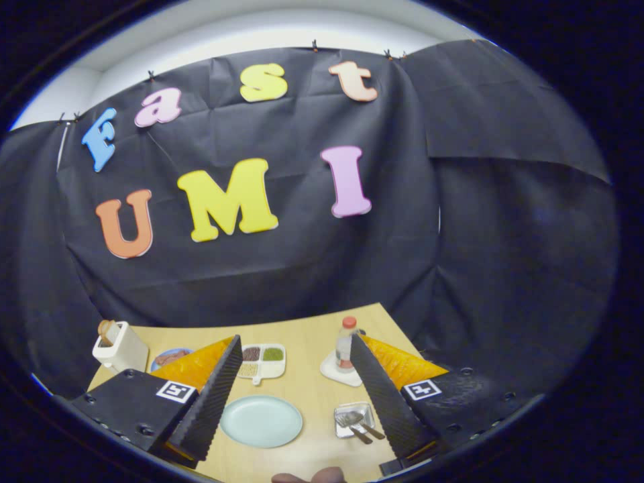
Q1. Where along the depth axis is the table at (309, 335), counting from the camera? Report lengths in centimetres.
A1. 67.0

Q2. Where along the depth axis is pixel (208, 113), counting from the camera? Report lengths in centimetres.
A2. 62.4

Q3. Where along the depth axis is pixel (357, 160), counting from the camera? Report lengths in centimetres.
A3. 81.1

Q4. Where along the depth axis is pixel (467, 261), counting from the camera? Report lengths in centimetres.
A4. 79.4

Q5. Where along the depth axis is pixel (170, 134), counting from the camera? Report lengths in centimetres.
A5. 59.2

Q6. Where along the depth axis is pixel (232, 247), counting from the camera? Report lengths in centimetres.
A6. 75.2

